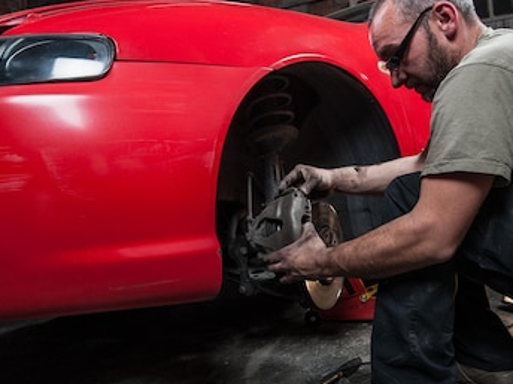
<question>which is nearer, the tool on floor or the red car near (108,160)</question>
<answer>the red car</answer>
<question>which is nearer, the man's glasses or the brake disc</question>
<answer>the man's glasses</answer>
